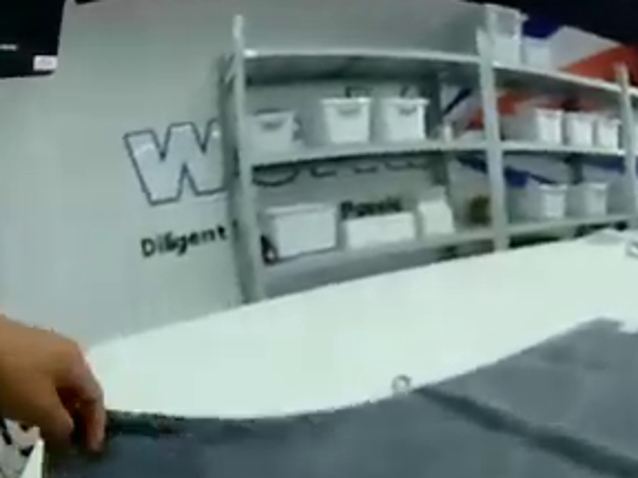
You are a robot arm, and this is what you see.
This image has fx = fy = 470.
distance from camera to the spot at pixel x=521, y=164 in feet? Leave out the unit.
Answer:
12.1
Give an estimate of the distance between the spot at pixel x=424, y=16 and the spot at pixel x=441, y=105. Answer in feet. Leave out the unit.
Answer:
2.5
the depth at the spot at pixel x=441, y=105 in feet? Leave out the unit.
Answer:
11.0
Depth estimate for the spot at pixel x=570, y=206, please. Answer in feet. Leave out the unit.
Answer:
10.8
